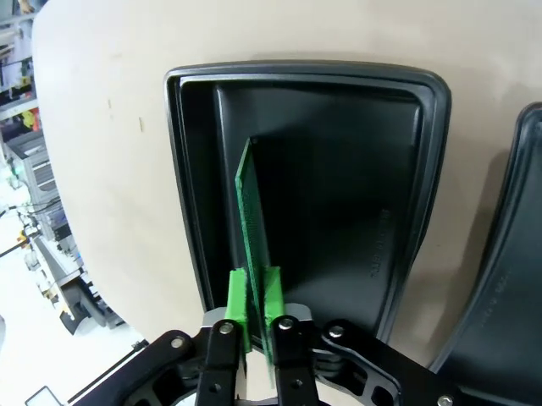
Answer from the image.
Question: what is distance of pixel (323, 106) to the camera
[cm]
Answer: 13.4 cm

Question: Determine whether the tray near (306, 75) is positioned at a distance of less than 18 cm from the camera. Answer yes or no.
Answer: yes

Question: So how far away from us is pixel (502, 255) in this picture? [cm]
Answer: 11.0 cm

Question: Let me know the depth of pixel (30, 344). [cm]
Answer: 250.7 cm

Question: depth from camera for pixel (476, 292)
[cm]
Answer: 9.9 cm

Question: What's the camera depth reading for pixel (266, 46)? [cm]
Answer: 14.0 cm

